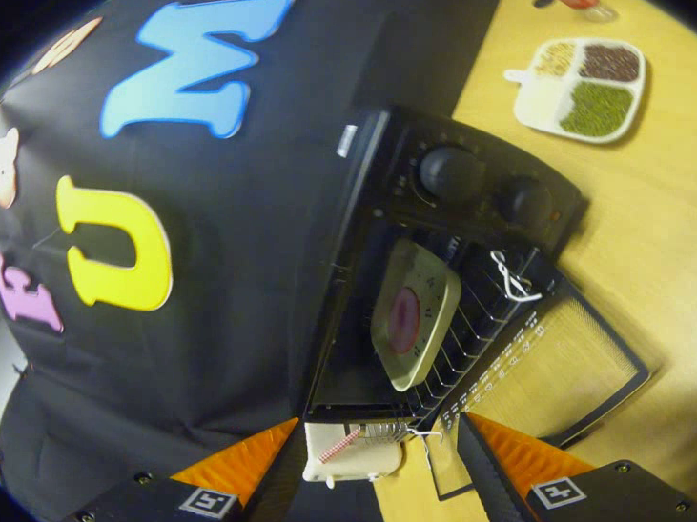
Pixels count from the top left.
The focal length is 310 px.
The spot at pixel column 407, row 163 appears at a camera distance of 6 in.
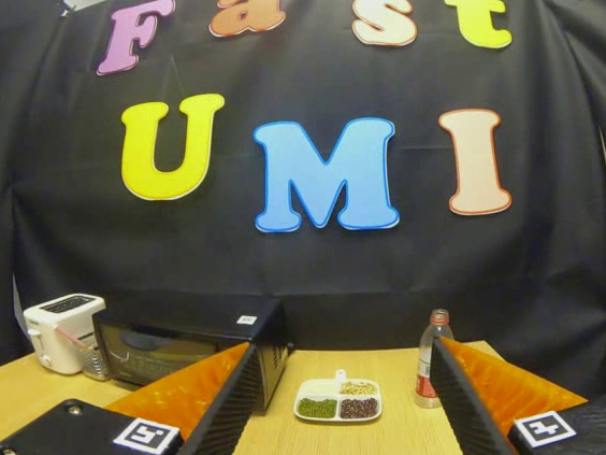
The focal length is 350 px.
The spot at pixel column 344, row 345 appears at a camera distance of 31 in.
